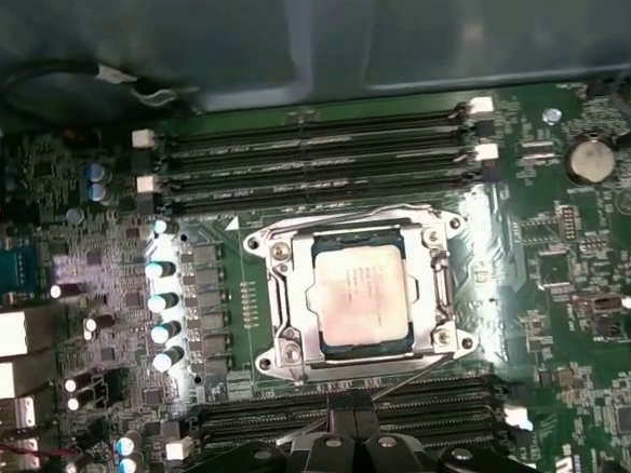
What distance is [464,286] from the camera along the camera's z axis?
198mm

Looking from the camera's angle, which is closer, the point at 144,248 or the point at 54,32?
the point at 54,32

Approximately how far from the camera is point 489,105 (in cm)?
18.4

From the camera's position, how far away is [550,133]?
0.201 meters

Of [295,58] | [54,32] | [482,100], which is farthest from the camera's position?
[482,100]

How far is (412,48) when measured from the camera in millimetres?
160

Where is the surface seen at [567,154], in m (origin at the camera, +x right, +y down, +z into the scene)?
(0.118, -0.038, 0.198)

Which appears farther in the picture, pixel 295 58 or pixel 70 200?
pixel 70 200

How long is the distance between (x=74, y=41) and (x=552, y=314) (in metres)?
0.222

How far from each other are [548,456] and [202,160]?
8.37 inches

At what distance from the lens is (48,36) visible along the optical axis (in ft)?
0.441

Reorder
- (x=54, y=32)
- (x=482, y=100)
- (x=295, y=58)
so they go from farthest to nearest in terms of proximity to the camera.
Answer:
(x=482, y=100) > (x=295, y=58) > (x=54, y=32)

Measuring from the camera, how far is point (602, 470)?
0.195 metres

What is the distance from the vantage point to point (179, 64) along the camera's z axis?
16.2cm

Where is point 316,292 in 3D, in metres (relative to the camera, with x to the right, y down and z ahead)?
(0.000, 0.025, 0.193)

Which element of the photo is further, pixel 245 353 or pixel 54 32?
pixel 245 353

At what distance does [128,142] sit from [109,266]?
0.193ft

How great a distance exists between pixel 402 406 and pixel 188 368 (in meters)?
0.100

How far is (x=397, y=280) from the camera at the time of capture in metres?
0.191

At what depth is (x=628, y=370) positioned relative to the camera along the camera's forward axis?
0.645 ft

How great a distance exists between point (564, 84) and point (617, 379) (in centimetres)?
14.3

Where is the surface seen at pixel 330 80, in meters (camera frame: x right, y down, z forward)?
(0.006, -0.067, 0.184)

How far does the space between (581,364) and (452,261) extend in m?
0.079
